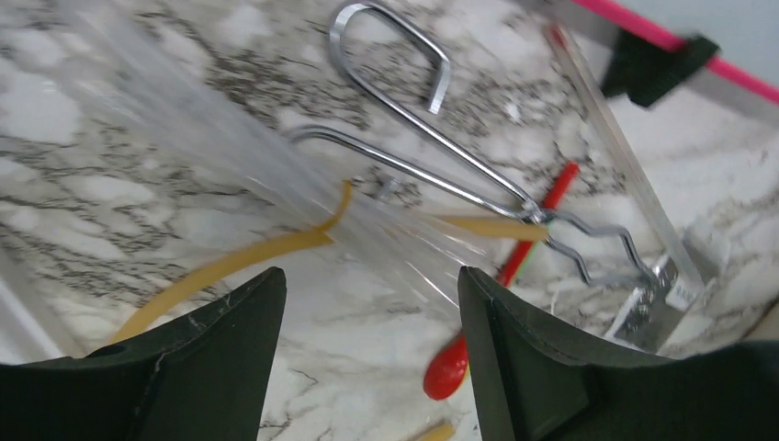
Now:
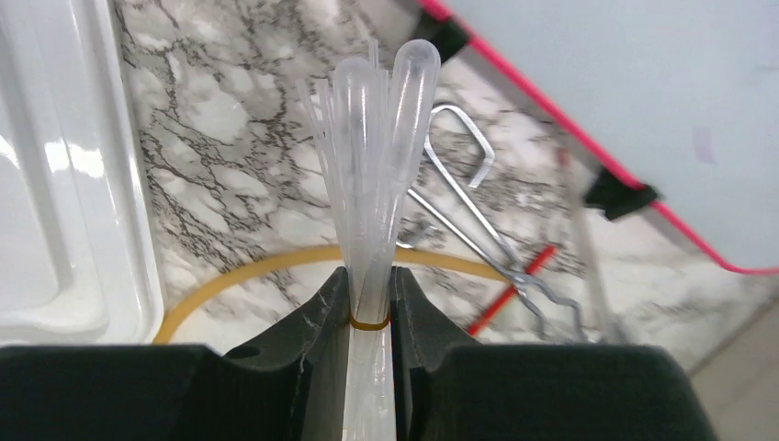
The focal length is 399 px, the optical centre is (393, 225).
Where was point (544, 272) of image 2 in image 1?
[570, 200]
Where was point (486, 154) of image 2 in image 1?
[441, 59]
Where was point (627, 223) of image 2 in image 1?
[673, 104]
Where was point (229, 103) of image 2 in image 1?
[41, 87]
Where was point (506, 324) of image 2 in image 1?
[536, 276]
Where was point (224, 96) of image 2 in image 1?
[30, 79]
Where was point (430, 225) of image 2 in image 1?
[392, 179]
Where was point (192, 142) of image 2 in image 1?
[17, 155]
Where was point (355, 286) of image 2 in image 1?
moved
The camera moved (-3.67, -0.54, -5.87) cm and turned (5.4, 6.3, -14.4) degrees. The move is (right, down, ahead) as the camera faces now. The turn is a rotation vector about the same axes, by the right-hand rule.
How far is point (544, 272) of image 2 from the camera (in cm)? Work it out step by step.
Match in image 1: (570, 200)
Lens distortion: small
Corrected for the turn = (570, 200) rotated by (-5.4, -6.3, 14.4) degrees = (517, 275)
Disparity in x = 517 − 544 = -27 px
Pixels from centre = 517 − 393 = 124 px
Depth = (focal length × move right − pixels from centre × move ahead) ÷ disparity = (399 × (-3.67) − 124 × (-5.87)) ÷ (-27) = (-1464.33 − (-727.88)) ÷ (-27) = -736.45 ÷ (-27) = 27.3 cm
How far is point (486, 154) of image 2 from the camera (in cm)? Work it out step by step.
Match in image 1: (441, 59)
Lens distortion: small
Corrected for the turn = (441, 59) rotated by (-5.4, -6.3, 14.4) degrees = (430, 114)
Disparity in x = 430 − 486 = -56 px
Pixels from centre = 430 − 393 = 37 px
Depth = (focal length × move right − pixels from centre × move ahead) ÷ disparity = (399 × (-3.67) − 37 × (-5.87)) ÷ (-56) = (-1464.33 − (-217.19)) ÷ (-56) = -1247.14 ÷ (-56) = 22.3 cm
